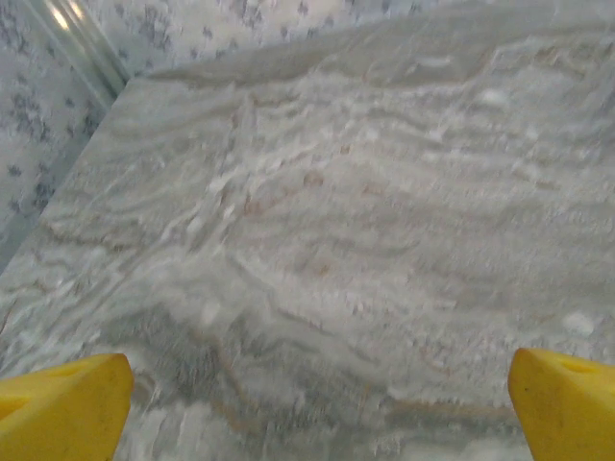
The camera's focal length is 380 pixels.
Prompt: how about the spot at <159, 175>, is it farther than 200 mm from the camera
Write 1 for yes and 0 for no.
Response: 1

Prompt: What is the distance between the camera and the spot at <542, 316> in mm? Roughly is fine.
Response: around 165 mm

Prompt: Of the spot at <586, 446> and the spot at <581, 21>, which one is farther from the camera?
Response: the spot at <581, 21>

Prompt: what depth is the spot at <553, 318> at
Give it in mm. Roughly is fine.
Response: around 163 mm

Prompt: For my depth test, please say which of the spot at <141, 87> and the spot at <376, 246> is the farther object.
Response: the spot at <141, 87>

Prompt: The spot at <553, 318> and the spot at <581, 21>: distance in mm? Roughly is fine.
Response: around 267 mm

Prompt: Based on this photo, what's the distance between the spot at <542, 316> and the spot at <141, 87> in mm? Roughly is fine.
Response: around 443 mm

